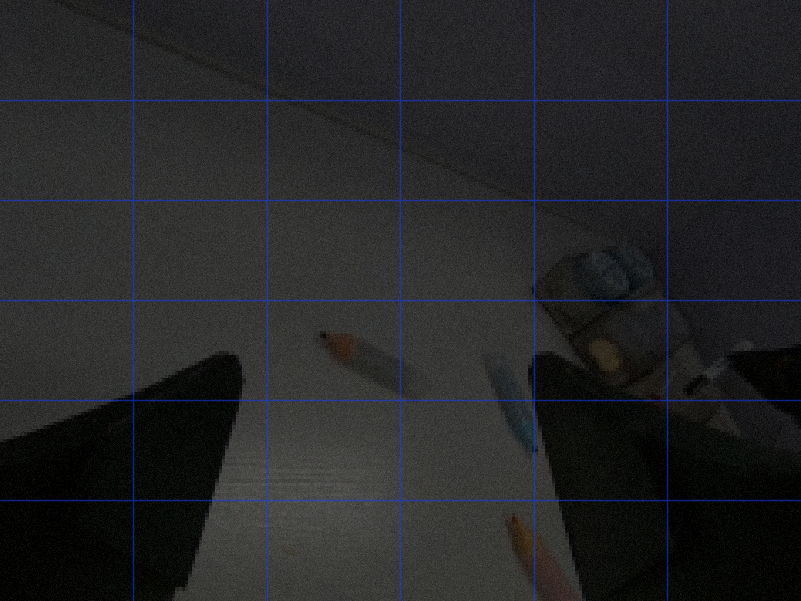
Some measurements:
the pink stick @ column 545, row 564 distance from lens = 0.374 m.
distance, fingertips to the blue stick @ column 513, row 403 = 0.339 m.
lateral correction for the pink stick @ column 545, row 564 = Right by 0.115 m.
